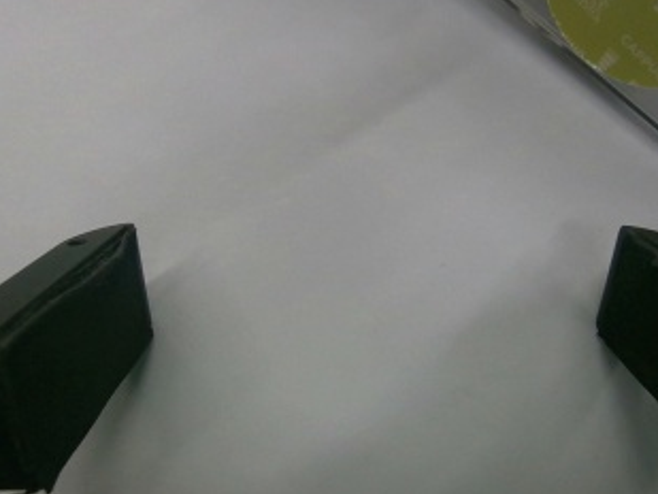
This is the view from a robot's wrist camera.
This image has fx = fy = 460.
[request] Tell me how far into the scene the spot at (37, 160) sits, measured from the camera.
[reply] Estimated at 117 mm.
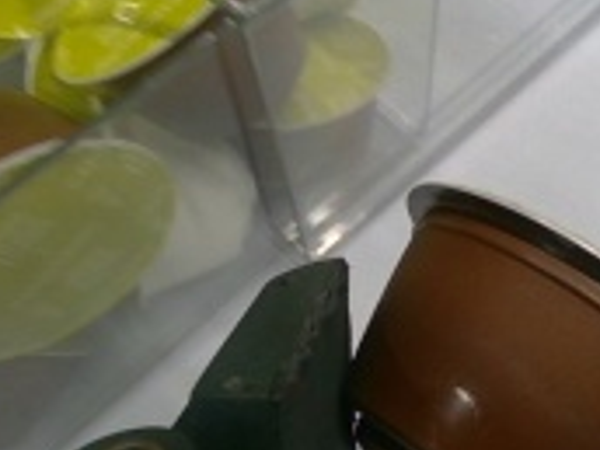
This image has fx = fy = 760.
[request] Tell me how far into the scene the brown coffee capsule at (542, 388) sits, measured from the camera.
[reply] Estimated at 73 mm.
